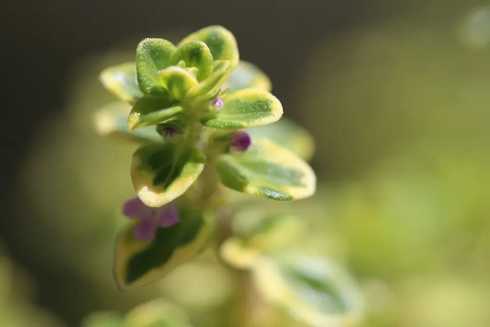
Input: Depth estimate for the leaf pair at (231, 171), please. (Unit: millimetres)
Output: 67 millimetres
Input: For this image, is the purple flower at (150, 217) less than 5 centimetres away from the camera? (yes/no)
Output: no
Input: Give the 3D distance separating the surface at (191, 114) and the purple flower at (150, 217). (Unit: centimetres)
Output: 1.0 centimetres
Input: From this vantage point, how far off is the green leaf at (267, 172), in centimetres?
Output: 6.8 centimetres
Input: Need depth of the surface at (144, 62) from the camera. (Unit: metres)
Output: 0.061 metres
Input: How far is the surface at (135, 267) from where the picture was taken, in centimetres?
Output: 6.9 centimetres
